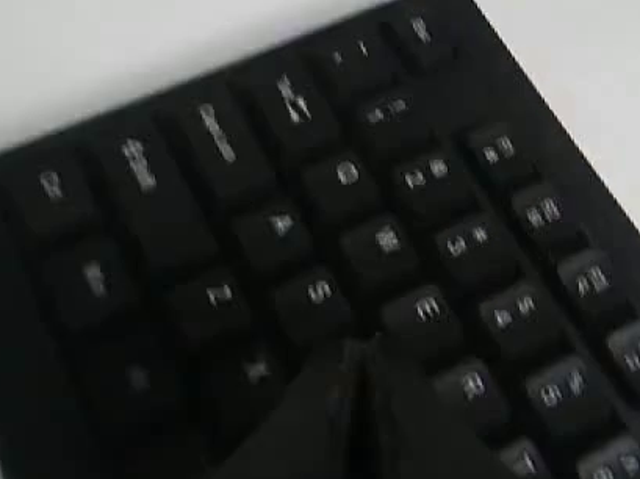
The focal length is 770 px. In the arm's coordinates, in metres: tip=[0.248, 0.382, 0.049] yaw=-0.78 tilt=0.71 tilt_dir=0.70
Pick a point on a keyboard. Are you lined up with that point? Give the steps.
Keyboard: at (321, 249)
Where the gripper would land, going straight down: (333, 451)
Gap right in the image ≈ -0.004 m
Gap up in the image ≈ 0.041 m
Image right, in the arm's axes = (cos(yaw), sin(yaw)) = (cos(-0.78), sin(-0.78)) = (0.711, -0.703)
Image up, in the arm's axes = (-sin(yaw), cos(yaw)) = (0.703, 0.711)
Move = gap right × image right + gap up × image up = -0.004 × (0.711, -0.703) + 0.041 × (0.703, 0.711) = (0.026, 0.032) m
Target = tip + move = (0.248, 0.382) + (0.026, 0.032) = (0.274, 0.414) m
Length of the move = √(0.026² + 0.032²) = 0.041 m
Lined up (within 0.02 m)? 0.041 ≥ 0.02, so no
